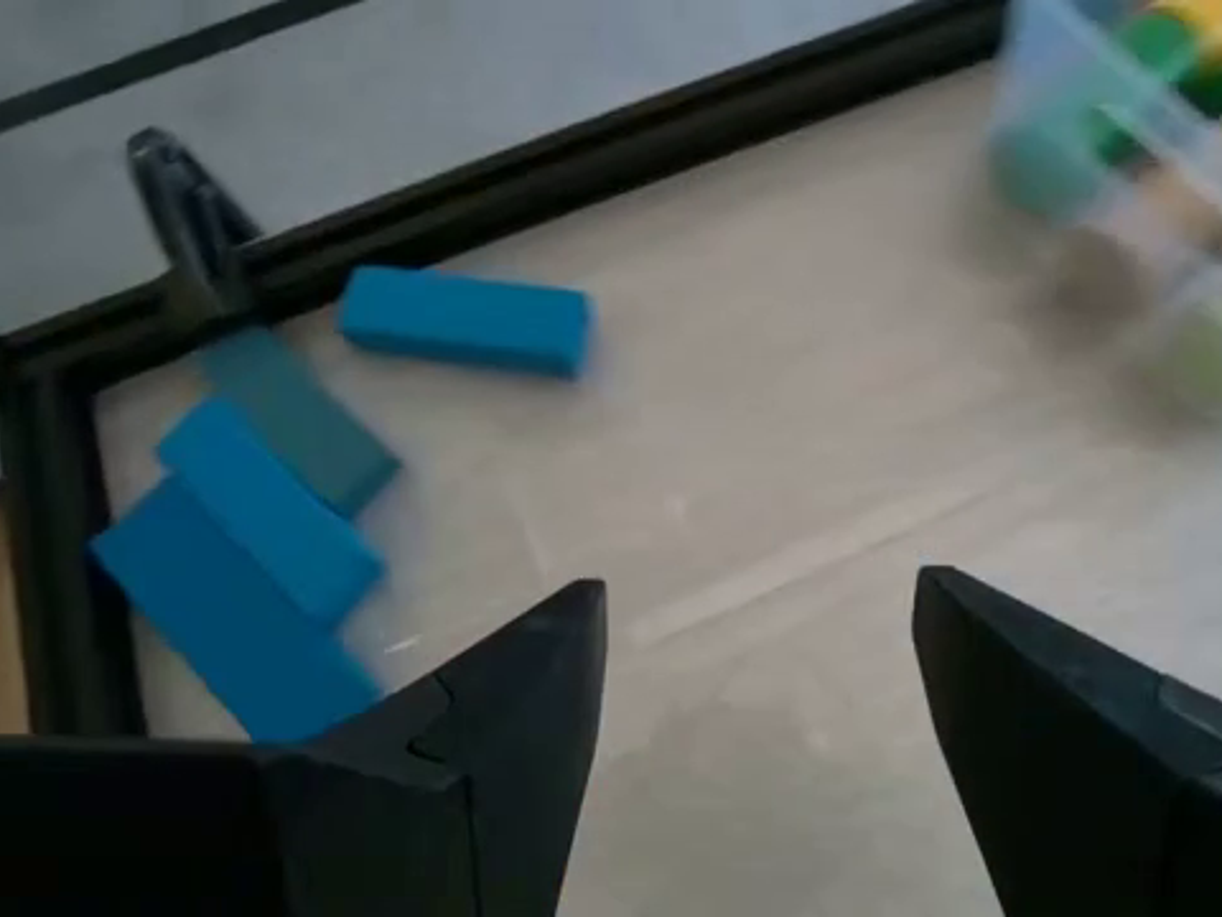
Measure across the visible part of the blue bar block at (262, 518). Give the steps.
Actual span ≈ 2.3 cm
Edge pixels: (236, 544), (297, 485)
Apparent span = √((297 - 236)² + (544 - 485)²) = 85 px
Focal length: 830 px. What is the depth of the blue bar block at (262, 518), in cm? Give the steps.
Distance from the camera = focal length × actual span / apparent span = 830 × 2.3 / 85 = 22.5 cm
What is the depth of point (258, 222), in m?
0.29
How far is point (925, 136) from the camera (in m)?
0.28
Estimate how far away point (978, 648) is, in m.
0.09
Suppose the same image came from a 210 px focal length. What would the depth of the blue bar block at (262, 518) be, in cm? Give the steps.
Distance from the camera = focal length × actual span / apparent span = 210 × 2.3 / 85 = 5.7 cm
